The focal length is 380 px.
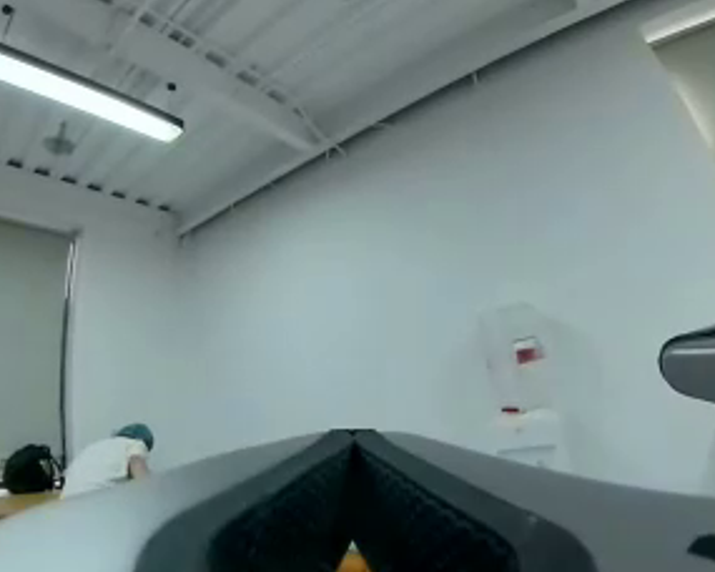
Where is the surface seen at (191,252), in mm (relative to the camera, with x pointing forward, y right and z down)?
(3507, -1614, -308)

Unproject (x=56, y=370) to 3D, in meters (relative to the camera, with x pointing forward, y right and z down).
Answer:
(2.542, -2.368, 0.728)

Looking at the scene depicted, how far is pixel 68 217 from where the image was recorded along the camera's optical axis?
266.6 centimetres

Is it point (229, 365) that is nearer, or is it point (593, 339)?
point (593, 339)

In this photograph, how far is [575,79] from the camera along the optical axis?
65.67 inches

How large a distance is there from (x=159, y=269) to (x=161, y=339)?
2.105 feet

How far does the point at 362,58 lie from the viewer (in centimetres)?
209.4

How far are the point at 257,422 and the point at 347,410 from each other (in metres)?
0.858

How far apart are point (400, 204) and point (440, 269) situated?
0.486 m

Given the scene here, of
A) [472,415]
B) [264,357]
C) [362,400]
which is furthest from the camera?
[264,357]

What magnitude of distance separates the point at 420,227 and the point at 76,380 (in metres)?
2.841

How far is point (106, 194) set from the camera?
114.74 inches

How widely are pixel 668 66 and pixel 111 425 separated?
4.427 meters

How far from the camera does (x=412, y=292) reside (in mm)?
2146

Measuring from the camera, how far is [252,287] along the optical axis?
2937 millimetres

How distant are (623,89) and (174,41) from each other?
2.388m

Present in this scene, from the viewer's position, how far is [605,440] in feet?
4.951

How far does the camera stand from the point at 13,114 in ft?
6.682

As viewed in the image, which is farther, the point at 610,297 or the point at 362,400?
the point at 362,400

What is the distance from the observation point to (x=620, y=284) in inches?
60.37

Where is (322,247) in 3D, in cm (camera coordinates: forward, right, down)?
(256.0, -23.9, -26.3)

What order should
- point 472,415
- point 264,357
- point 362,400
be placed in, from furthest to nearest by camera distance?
point 264,357
point 362,400
point 472,415

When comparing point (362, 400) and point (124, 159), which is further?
point (124, 159)
